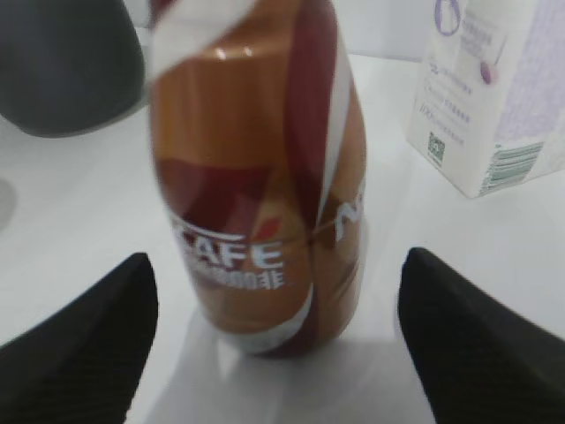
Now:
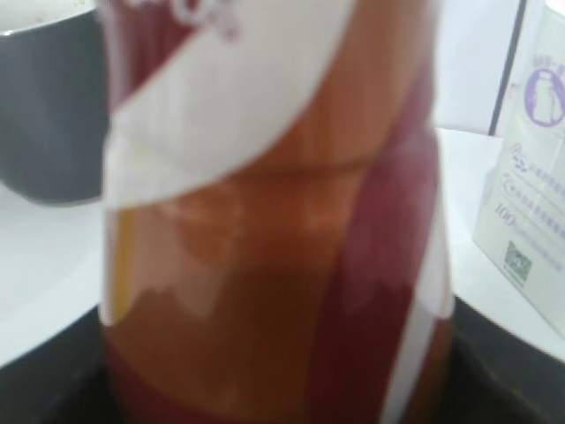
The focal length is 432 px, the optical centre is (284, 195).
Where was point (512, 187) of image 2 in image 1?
[429, 88]
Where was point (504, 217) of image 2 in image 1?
[426, 114]
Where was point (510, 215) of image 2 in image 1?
[429, 111]
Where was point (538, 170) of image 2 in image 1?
[446, 71]
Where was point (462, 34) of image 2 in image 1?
out of view
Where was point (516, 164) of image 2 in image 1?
[432, 69]
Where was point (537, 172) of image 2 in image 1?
[445, 72]
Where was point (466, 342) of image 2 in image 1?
on the gripper
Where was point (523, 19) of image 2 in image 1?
out of view
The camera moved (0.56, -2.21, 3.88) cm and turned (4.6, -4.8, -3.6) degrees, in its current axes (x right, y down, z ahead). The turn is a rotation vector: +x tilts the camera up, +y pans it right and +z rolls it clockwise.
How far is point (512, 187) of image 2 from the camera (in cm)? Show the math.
Same point in image 1: (429, 88)
Lens distortion: small
With the camera's turn undone = (429, 88) rotated by (-4.6, 4.8, 3.6) degrees = (473, 132)
Disparity in y = 132 - 187 = -55 px
Pixels from centre = 132 - 195 = -63 px
Depth = (focal length · move down - pixels from centre · move ahead) / disparity = (432 · (-2.21) - (-63) · 3.88) / (-55) = (-954.72 - (-244.44)) / (-55) = -710.28 / (-55) = 12.9 cm
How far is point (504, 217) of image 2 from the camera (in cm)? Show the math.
Same point in image 1: (426, 114)
Lens distortion: small
With the camera's turn undone = (426, 114) rotated by (-4.6, 4.8, 3.6) degrees = (469, 158)
Disparity in y = 158 - 217 = -59 px
Pixels from centre = 158 - 195 = -37 px
Depth = (focal length · move down - pixels from centre · move ahead) / disparity = (432 · (-2.21) - (-37) · 3.88) / (-59) = (-954.72 - (-143.56)) / (-59) = -811.16 / (-59) = 13.7 cm
